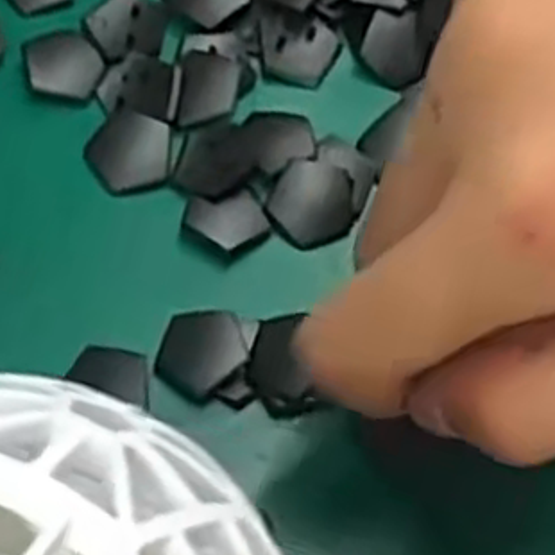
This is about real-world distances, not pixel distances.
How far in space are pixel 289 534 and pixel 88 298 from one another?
6.5cm

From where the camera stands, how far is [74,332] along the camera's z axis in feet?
0.81

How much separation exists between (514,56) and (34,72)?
0.459 ft

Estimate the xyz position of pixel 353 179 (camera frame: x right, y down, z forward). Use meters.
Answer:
(0.017, -0.021, 0.264)

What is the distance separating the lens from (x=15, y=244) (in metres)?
0.25

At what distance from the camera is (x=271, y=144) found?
0.27 m

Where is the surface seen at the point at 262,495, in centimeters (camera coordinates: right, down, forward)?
(-0.3, 4.4, 23.6)

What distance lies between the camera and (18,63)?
0.897ft

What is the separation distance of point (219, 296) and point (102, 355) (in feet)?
0.09

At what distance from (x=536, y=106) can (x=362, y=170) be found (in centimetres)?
10.6

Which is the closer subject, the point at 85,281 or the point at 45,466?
the point at 45,466

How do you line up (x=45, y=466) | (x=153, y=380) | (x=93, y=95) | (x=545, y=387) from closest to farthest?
(x=45, y=466) → (x=545, y=387) → (x=153, y=380) → (x=93, y=95)

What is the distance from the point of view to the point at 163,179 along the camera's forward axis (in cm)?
26.3

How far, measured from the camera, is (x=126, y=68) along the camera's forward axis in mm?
275

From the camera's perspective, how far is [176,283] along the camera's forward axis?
0.25 meters

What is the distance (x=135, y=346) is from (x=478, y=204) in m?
0.10

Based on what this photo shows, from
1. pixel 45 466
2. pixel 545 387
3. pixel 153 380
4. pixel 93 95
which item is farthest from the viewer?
pixel 93 95

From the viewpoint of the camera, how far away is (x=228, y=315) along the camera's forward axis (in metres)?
0.25

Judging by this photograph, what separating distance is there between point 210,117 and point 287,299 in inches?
1.89

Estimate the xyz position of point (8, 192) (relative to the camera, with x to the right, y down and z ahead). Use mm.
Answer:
(-59, -18, 257)

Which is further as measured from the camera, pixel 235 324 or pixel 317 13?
pixel 317 13

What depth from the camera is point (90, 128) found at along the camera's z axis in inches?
10.65

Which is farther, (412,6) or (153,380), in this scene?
(412,6)
